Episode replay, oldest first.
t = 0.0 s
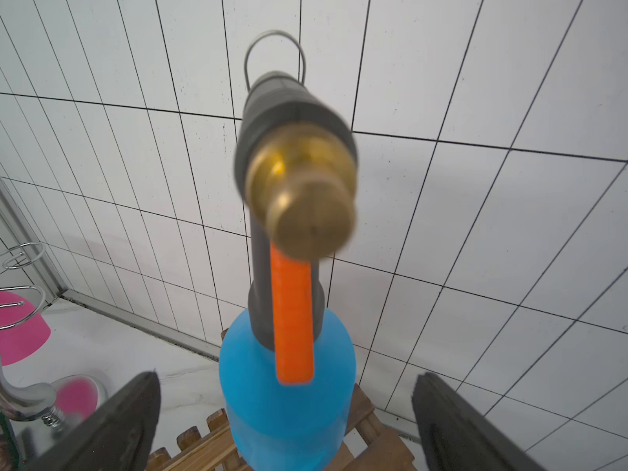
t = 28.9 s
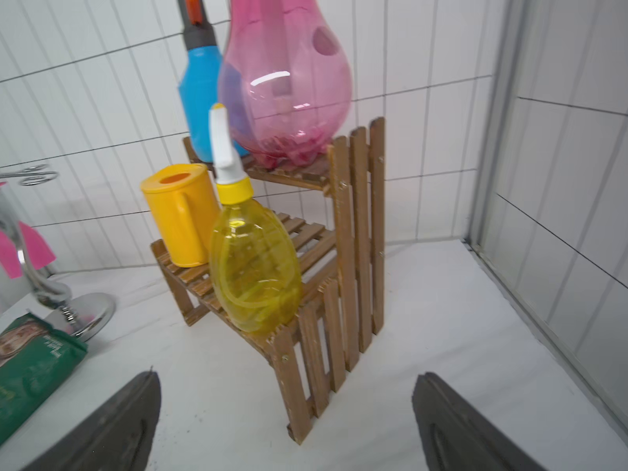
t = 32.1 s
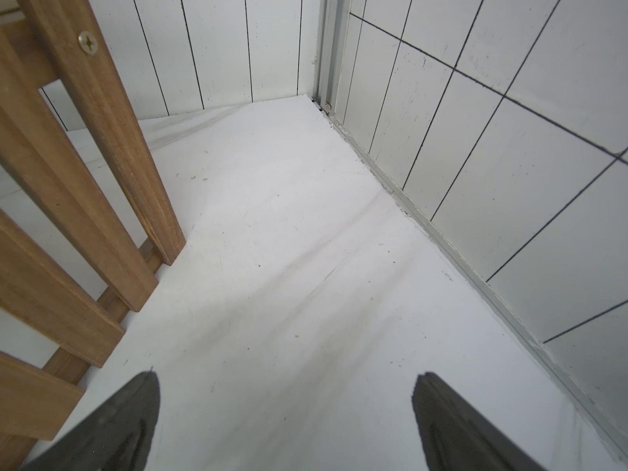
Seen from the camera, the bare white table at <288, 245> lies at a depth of 22.5 centimetres.
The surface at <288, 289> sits 19.9 centimetres from the camera.
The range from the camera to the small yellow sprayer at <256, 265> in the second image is 23.7 centimetres.
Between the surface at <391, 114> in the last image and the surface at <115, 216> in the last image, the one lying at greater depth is the surface at <391, 114> in the last image.
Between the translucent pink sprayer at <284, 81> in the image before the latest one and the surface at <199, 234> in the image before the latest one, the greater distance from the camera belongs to the surface at <199, 234> in the image before the latest one.
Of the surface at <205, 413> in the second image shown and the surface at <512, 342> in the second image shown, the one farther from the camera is the surface at <512, 342> in the second image shown.
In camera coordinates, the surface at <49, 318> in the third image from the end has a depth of 57.7 centimetres.
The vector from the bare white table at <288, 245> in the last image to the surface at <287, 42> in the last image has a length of 31.9 centimetres.
